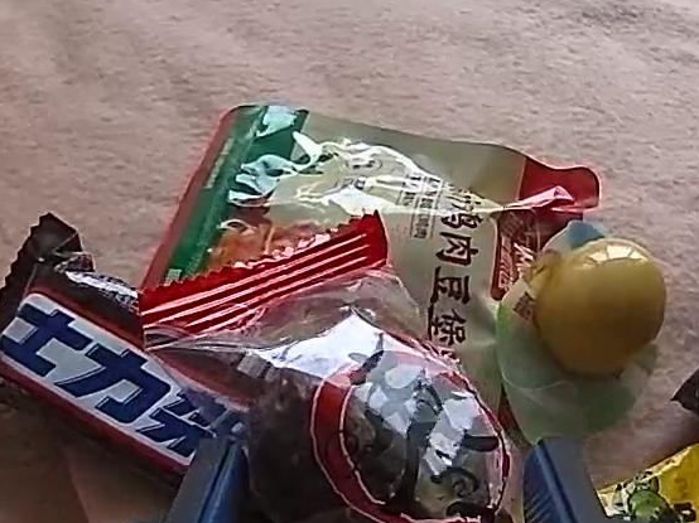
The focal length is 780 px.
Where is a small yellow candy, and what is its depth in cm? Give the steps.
Position in the image: (601, 299)
Edge pixels: (591, 241), (608, 374)
Size in pixels = sqrt((608 - 591)^2 + (374 - 241)^2) = 134 px
Physical size: about 2.8 cm
Distance from the camera = focal length * physical size / size in pixels = 780 * 2.8 / 134 = 16.3 cm
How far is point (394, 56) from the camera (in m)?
0.232
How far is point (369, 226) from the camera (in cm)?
13.2
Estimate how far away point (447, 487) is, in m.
0.108
